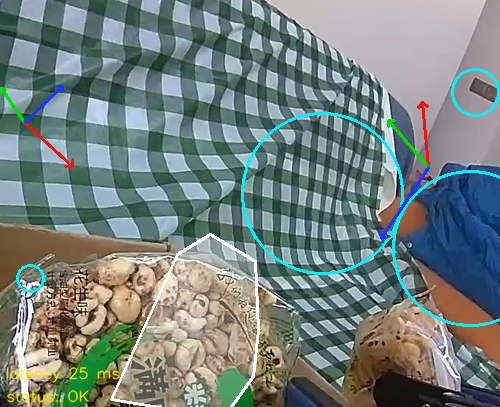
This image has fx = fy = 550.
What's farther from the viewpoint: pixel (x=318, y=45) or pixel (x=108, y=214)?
pixel (x=318, y=45)

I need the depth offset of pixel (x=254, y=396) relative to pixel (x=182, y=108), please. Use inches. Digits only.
-25.4

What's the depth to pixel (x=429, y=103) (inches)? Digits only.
78.8

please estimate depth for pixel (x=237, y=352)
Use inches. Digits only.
5.3

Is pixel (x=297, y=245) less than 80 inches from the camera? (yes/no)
yes

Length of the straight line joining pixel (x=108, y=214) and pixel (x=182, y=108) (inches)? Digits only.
9.0

